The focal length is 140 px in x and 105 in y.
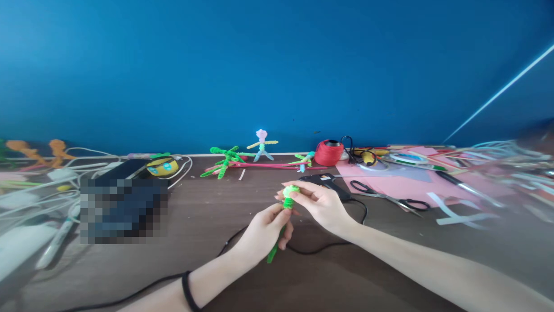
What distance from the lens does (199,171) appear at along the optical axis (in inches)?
15.78

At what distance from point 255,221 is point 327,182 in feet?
0.70

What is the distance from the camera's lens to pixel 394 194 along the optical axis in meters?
0.35

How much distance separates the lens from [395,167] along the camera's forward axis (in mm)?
444

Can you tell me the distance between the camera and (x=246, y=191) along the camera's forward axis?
346mm

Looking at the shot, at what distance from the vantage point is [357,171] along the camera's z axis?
422 mm

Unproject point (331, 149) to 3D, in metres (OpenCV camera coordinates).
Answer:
(0.147, -0.024, 0.402)

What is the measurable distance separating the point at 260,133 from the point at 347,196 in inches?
11.89

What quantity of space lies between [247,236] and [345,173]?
1.077 feet

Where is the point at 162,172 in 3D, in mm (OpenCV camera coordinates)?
(-292, 56, 350)

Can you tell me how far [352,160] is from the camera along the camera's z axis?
45.5 cm

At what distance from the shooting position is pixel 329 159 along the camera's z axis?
0.43 m

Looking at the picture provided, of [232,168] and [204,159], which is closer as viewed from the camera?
[232,168]

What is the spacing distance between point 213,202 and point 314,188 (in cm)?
22.1

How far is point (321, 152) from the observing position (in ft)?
1.40

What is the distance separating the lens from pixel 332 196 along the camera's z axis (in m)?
0.23

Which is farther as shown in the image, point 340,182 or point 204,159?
point 204,159

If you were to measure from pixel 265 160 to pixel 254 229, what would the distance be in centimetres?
28.9

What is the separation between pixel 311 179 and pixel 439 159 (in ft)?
1.41

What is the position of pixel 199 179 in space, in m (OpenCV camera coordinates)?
(-0.206, 0.084, 0.371)
